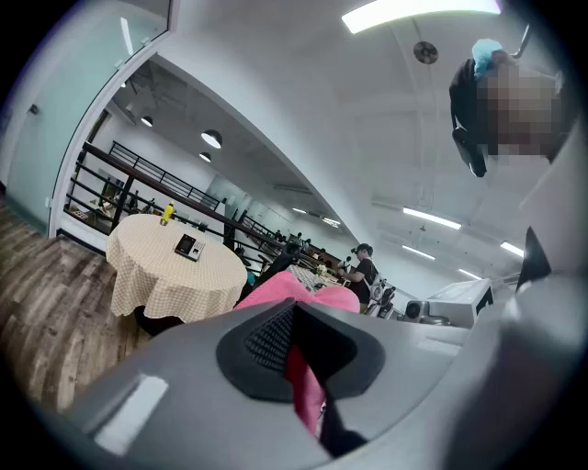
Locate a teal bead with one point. No teal bead in view
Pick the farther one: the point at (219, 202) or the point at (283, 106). The point at (219, 202)
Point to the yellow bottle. (169, 212)
